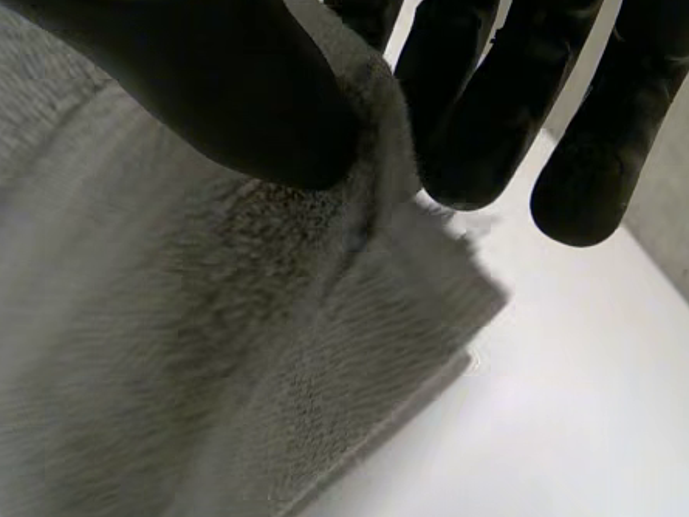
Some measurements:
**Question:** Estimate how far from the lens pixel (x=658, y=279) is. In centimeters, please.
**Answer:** 59.2 cm

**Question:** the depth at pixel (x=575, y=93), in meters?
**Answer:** 0.626 m

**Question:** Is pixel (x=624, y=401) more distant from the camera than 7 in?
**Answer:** Yes

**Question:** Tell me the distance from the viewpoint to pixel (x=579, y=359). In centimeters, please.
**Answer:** 41.9 cm

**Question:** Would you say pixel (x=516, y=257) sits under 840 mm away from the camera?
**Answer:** Yes

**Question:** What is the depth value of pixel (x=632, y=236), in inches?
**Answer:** 24.4 in

